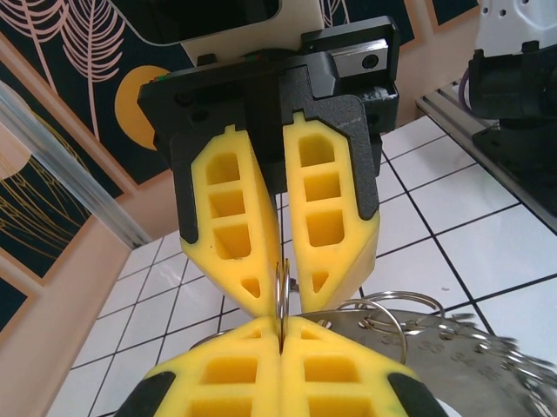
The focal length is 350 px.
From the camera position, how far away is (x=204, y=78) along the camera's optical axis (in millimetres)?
124

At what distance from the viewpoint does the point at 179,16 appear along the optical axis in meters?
0.099

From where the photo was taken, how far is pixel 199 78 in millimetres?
124

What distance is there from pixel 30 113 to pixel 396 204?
735 millimetres

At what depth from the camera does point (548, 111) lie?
0.332 meters

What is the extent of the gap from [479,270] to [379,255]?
0.112m

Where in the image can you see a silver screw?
(376, 61)

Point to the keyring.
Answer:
[401, 333]

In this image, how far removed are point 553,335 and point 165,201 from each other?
741 millimetres

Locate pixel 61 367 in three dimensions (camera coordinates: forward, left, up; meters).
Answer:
(0.578, 0.365, -0.266)

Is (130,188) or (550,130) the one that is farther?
(130,188)

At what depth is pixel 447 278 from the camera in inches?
13.98

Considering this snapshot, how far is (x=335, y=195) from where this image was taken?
112 millimetres

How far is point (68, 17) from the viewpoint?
1.999 ft

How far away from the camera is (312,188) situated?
0.109m

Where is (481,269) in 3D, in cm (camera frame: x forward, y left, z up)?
(34.3, -20.6, -6.0)

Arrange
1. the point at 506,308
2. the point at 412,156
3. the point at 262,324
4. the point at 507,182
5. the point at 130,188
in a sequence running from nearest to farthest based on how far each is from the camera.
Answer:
the point at 262,324 < the point at 506,308 < the point at 507,182 < the point at 412,156 < the point at 130,188

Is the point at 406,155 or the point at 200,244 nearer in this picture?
the point at 200,244

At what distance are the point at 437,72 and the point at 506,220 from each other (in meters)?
0.399

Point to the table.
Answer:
[487, 252]
